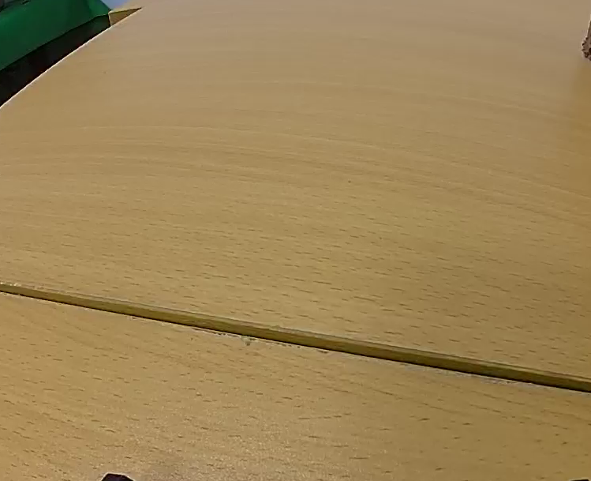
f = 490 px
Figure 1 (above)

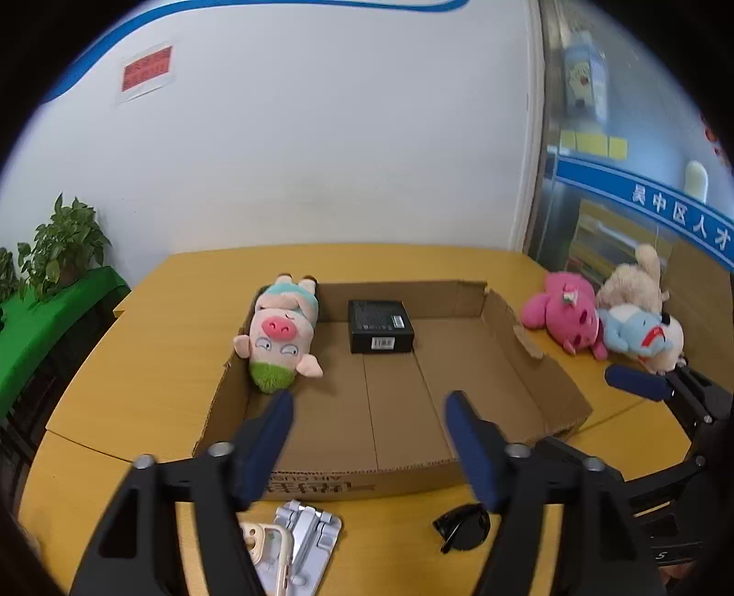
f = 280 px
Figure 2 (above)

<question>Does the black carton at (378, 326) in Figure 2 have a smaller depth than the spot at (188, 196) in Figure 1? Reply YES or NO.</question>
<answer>NO.</answer>
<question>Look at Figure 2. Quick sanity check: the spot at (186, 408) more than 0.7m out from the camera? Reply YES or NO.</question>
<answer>NO.</answer>
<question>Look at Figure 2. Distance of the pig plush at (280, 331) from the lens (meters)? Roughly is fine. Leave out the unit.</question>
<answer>0.34</answer>
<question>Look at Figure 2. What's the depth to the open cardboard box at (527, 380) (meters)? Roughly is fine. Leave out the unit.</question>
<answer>0.40</answer>
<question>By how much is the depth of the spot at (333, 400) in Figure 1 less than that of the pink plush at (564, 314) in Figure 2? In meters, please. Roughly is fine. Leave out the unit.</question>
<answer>0.34</answer>
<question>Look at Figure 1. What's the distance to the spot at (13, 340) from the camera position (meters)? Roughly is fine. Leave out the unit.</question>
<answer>0.15</answer>
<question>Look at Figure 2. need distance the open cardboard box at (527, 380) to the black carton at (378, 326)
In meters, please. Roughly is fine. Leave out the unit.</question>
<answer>0.26</answer>
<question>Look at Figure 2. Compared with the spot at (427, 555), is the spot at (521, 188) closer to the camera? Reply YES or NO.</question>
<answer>NO.</answer>
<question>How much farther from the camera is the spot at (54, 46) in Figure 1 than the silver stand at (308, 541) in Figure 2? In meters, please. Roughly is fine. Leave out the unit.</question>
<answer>0.66</answer>
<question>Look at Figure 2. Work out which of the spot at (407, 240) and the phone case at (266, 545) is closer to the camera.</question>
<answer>phone case at (266, 545)</answer>
